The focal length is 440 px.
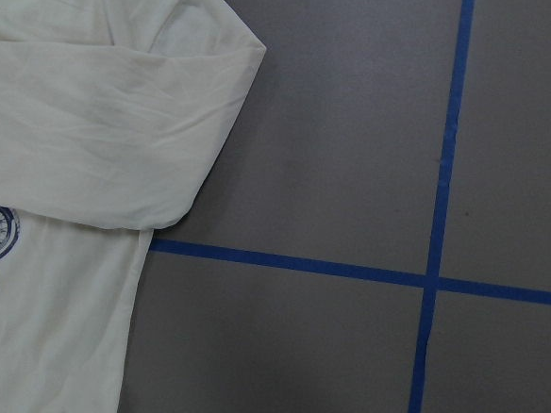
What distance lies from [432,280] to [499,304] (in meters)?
0.056

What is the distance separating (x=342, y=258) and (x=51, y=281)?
224 mm

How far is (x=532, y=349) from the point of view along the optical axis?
343mm

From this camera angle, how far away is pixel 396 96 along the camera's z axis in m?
0.347

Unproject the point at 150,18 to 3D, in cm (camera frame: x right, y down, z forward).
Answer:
(-9.9, -14.8, 34.2)

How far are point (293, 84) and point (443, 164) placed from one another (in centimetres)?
13.4

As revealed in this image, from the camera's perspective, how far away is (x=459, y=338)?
0.341 meters

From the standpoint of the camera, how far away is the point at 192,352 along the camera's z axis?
0.333 meters

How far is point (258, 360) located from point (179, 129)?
18.8cm

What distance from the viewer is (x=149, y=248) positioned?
0.335m

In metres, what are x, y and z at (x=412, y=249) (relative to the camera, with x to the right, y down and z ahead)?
(0.107, 0.033, 0.342)

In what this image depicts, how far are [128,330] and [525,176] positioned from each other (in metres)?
0.332

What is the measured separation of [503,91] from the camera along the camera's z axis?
350 mm

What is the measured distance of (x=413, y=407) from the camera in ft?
1.107

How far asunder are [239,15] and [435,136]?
0.598ft

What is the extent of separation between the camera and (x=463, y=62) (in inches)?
13.77

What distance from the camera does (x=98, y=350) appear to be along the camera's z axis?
330mm

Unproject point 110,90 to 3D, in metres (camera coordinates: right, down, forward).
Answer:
(-0.127, -0.089, 0.335)
